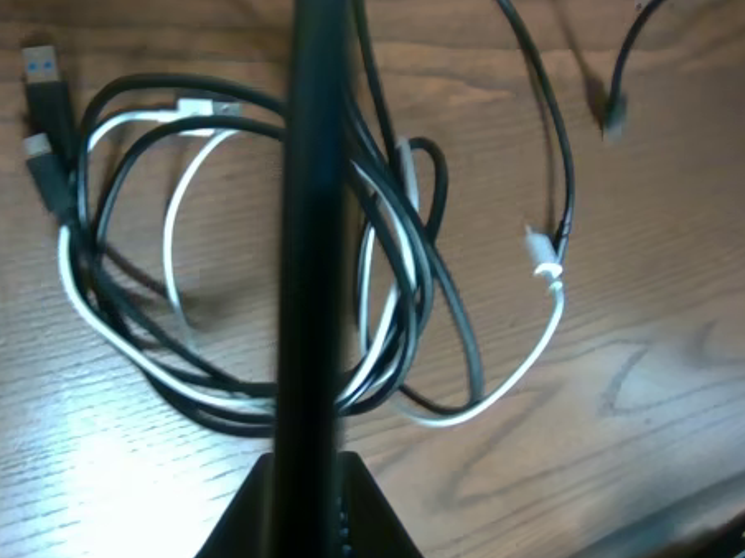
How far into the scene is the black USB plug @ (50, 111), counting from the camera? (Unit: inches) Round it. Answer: 8 inches
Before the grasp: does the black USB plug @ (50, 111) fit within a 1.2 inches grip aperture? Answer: yes
